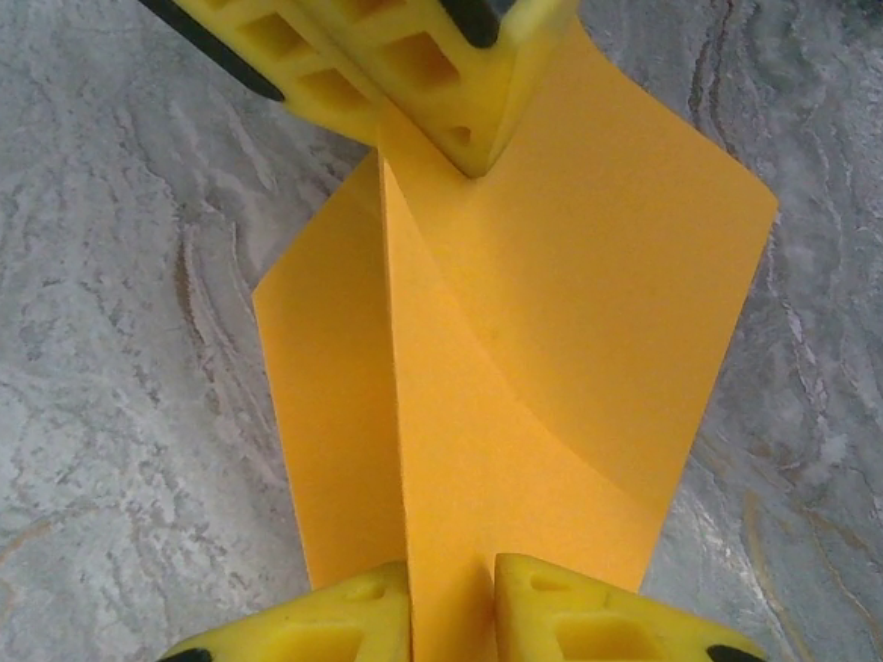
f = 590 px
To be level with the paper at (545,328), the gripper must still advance 1.8 in.
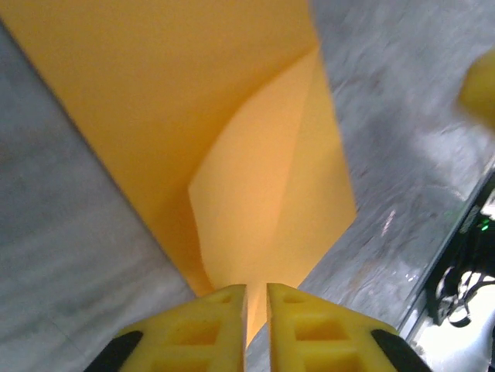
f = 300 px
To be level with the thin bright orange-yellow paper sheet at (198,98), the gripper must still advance 1.2 in.
